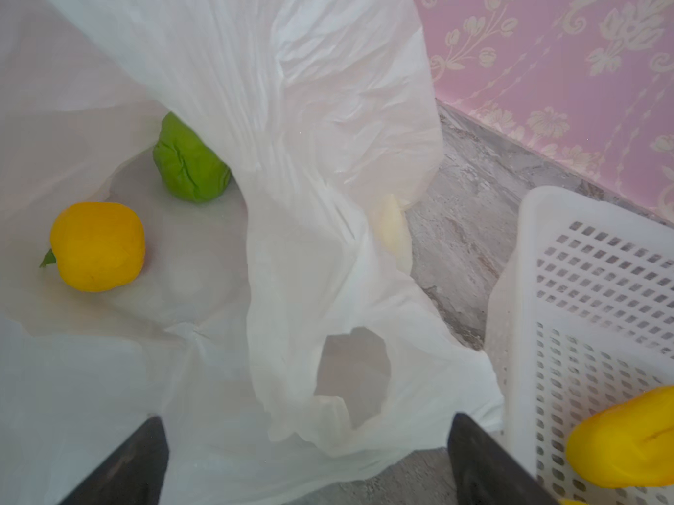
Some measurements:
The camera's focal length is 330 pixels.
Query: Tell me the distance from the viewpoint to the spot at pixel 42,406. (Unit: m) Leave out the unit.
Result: 0.209
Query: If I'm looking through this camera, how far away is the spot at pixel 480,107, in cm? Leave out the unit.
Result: 51.8
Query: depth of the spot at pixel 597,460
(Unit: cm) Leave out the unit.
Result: 25.0
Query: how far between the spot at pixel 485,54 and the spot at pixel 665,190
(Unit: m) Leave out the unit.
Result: 0.289
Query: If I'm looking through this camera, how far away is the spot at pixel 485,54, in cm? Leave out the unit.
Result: 47.1
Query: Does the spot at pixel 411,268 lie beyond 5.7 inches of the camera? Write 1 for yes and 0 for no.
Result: 1
